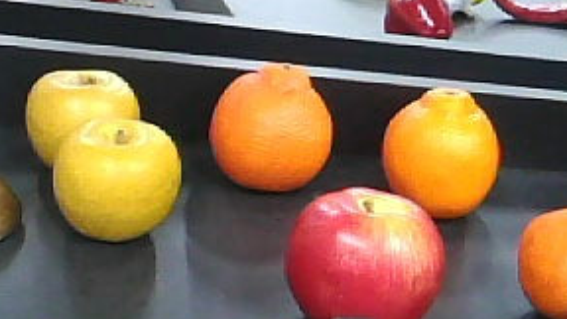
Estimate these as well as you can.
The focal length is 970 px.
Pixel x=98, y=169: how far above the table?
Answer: 5.1 cm
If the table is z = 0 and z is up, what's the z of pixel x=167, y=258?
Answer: 0.0 cm
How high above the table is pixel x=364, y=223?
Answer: 7.6 cm
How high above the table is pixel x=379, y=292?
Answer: 4.6 cm
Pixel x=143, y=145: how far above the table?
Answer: 6.1 cm
